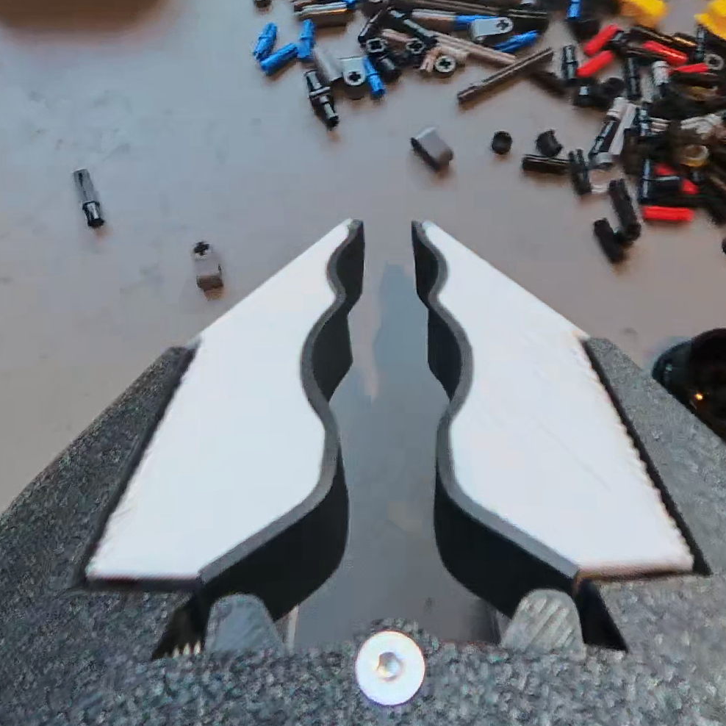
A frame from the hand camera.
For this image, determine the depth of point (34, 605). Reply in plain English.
I'd say 0.066 m.
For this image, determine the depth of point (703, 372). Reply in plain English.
I'd say 0.173 m.
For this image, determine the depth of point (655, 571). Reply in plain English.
I'd say 0.066 m.
